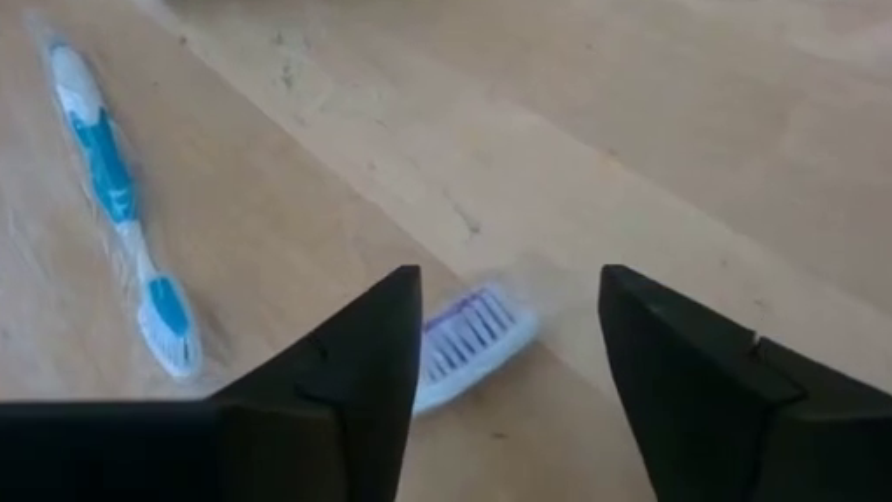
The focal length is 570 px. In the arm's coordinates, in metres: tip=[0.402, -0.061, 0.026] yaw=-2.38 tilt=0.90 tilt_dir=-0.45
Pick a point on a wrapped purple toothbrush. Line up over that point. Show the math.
Wrapped purple toothbrush: at (462, 336)
Going straight down, the gripper lands at: (548, 320)
Gap right in the image ≈ -0.020 m
Gap up in the image ≈ -0.003 m
Image right, in the arm's axes = (cos(yaw), sin(yaw)) = (cos(-2.38), sin(-2.38)) = (-0.724, -0.690)
Image up, in the arm's axes = (-sin(yaw), cos(yaw)) = (0.690, -0.724)
Move = gap right × image right + gap up × image up = -0.020 × (-0.724, -0.690) + (-0.003) × (0.690, -0.724) = (0.012, 0.016) m
Target = tip + move = (0.402, -0.061) + (0.012, 0.016) = (0.414, -0.045) m
Length of the move = √(0.012² + 0.016²) = 0.02000 m
Lined up before the move (within 0.02 m)? 0.02000 ≥ 0.02, so no
